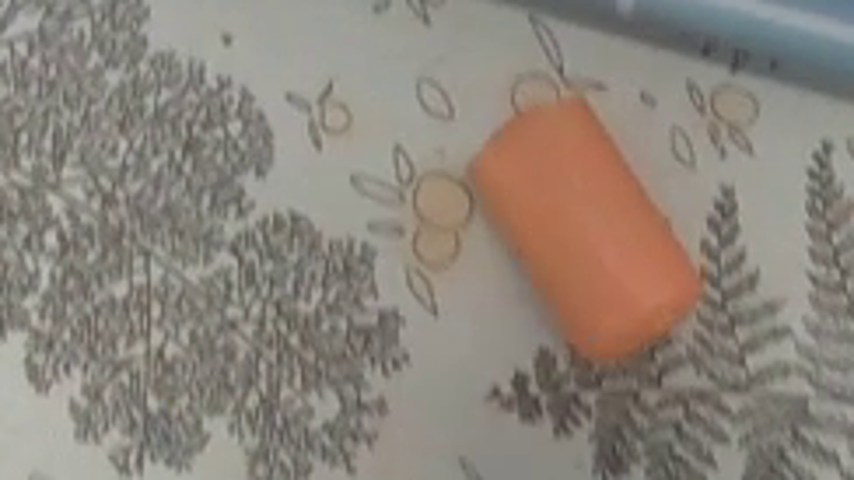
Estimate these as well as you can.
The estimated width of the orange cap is 0.9 inches.
